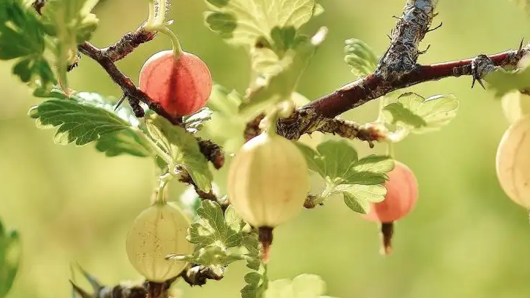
**Give me the range from the camera to the ripening gooseberry located at x=268, y=184. Reply in plain English.**
About 21.6 cm.

**Give me the range from the camera to the red gooseberry located at x=394, y=201. Reply in plain English.**
About 27.3 cm.

**How long is it, the ripening gooseberry located at x=268, y=184? Reply in plain English.**
I make the ripening gooseberry located at x=268, y=184 about 2.2 cm.

**length the red gooseberry located at x=394, y=201 please
Reply in plain English.**
around 2.0 cm

